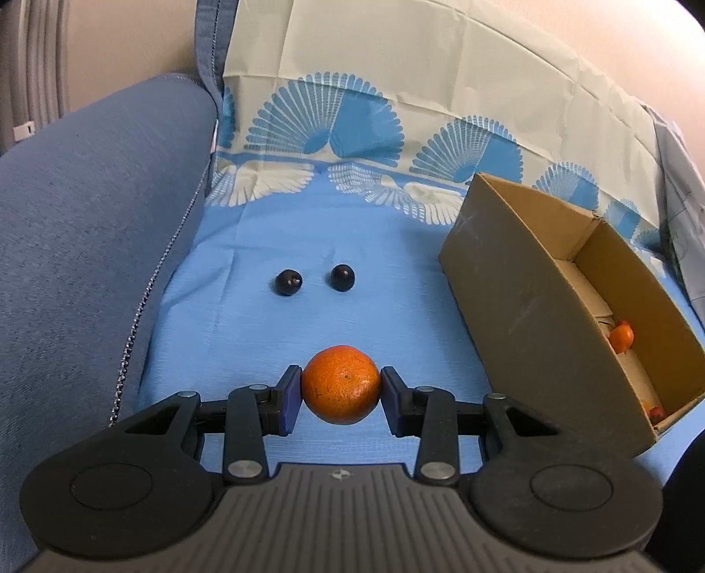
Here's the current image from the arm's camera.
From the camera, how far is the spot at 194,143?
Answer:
about 34.8 centimeters
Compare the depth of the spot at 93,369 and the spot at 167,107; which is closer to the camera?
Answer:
the spot at 93,369
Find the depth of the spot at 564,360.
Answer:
about 21.3 centimeters
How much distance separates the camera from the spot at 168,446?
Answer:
about 6.2 centimeters
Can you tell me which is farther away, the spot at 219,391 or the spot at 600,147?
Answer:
the spot at 600,147
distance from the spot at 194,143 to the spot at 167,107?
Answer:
about 6.3 centimeters
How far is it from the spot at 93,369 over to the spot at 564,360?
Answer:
about 32.9 centimeters
